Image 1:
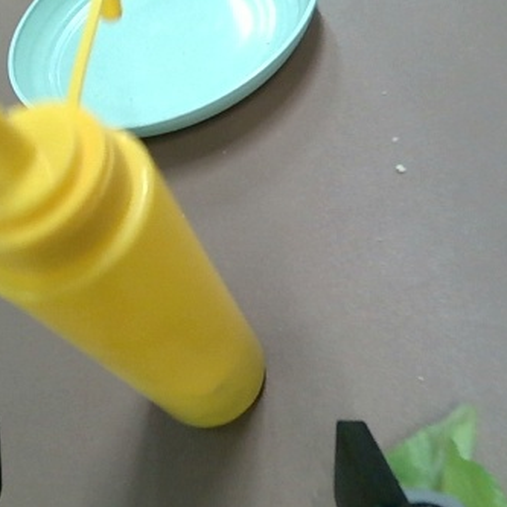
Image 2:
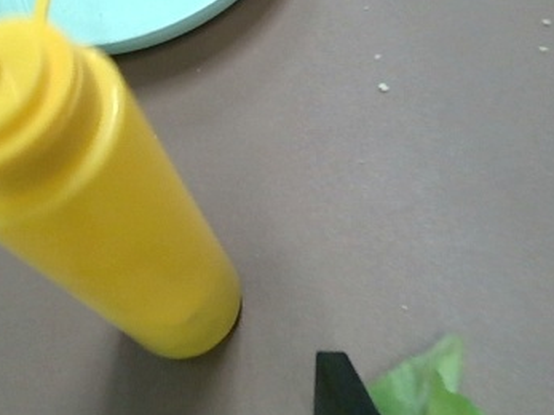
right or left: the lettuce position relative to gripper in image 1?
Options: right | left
right
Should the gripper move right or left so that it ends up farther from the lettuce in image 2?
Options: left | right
left
